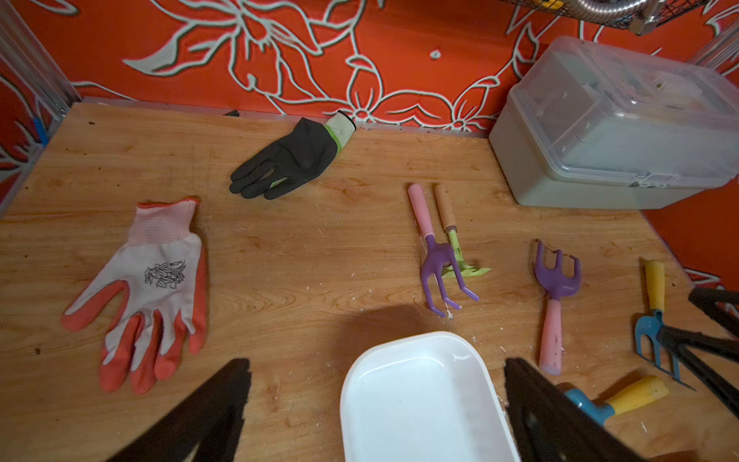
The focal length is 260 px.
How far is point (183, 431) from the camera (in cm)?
6.5
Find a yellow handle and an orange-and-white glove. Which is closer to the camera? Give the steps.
Yellow handle: at (647, 390), depth ≈ 36.2 cm
Orange-and-white glove: at (155, 268), depth ≈ 30.7 cm
Depths: 30.7 < 36.2
Closer to the camera: orange-and-white glove
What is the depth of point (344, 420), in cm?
23.2
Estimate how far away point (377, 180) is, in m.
0.47
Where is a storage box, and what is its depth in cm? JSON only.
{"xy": [617, 126], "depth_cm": 36.6}
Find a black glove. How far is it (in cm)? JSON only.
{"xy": [298, 156], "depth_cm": 43.2}
